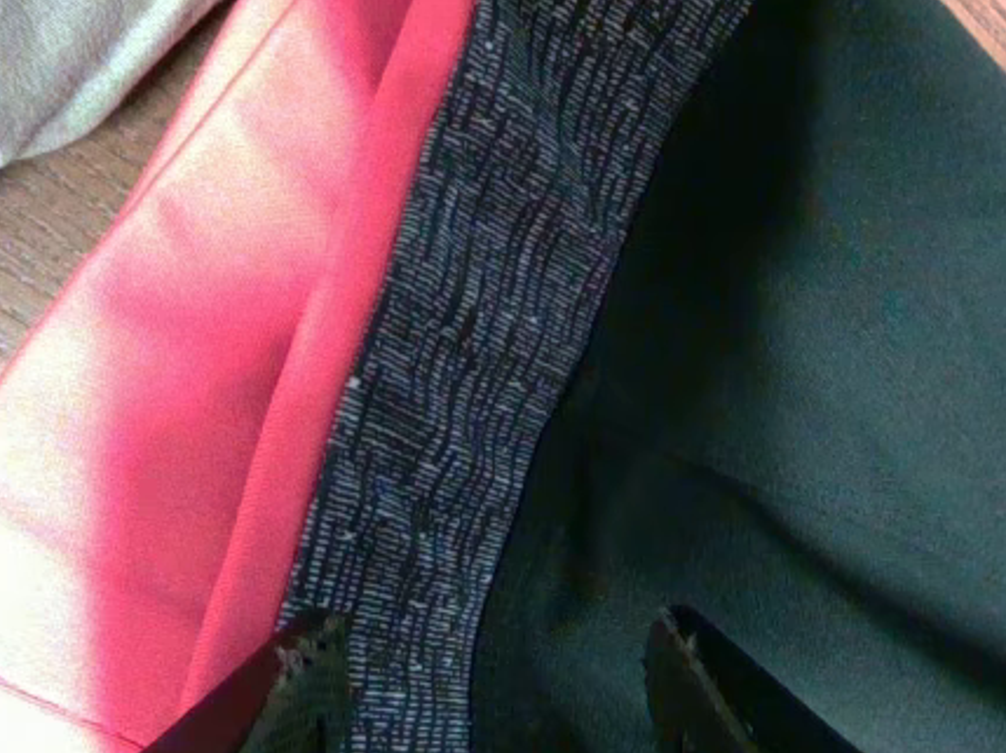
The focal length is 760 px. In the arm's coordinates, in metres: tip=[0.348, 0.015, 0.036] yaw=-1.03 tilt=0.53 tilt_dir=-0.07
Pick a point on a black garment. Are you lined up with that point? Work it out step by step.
Black garment: pixel (908, 378)
Spot straight below the gripper: (411, 551)
Gap right in the image ≈ 0.115 m
Gap up in the image ≈ 0.032 m
Image right, in the arm's axes = (cos(yaw), sin(yaw)) = (cos(-1.03), sin(-1.03)) = (0.515, -0.857)
Image up, in the arm's axes = (-sin(yaw), cos(yaw)) = (0.857, 0.515)
Move = gap right × image right + gap up × image up = 0.115 × (0.515, -0.857) + 0.032 × (0.857, 0.515) = (0.087, -0.082) m
New position = tip + move = (0.348, 0.015) + (0.087, -0.082) = (0.435, -0.067) m
Length of the move = √(0.087² + (-0.082)²) = 0.120 m
Lined up (within 0.02 m)? 0.120 ≥ 0.02, so no
